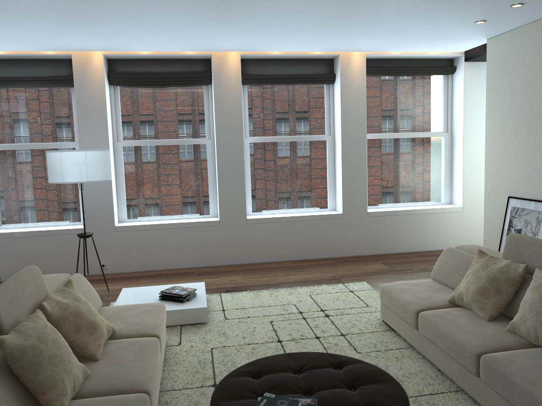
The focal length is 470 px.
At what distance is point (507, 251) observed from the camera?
3.62m

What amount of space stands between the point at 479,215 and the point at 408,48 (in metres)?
2.87

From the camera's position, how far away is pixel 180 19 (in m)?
4.74

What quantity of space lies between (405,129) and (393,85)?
2.35 ft

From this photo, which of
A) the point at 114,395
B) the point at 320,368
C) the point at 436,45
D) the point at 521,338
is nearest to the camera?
the point at 114,395

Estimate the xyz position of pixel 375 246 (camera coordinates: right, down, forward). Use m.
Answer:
(1.59, 0.66, 7.19)

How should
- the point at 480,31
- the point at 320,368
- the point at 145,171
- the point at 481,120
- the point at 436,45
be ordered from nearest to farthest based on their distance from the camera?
the point at 320,368, the point at 480,31, the point at 436,45, the point at 145,171, the point at 481,120

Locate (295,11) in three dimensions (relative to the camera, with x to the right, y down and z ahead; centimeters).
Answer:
(24, -188, 462)

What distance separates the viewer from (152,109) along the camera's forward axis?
6.80 m

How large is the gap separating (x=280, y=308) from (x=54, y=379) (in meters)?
2.79

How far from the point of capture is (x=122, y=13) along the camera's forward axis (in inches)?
177

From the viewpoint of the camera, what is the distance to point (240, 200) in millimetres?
6775

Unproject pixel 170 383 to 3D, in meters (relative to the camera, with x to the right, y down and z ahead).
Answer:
(-0.72, 1.29, 3.35)

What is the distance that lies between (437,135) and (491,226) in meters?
1.93

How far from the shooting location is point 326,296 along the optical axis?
5.21 meters

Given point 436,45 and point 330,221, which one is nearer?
point 436,45

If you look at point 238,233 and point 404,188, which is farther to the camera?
point 404,188

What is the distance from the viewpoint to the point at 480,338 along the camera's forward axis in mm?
3040

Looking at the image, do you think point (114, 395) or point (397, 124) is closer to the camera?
point (114, 395)

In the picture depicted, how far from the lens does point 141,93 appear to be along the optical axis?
675cm

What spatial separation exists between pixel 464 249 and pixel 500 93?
2.65m

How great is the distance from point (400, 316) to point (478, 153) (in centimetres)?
437

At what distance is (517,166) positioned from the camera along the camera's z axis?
5656mm
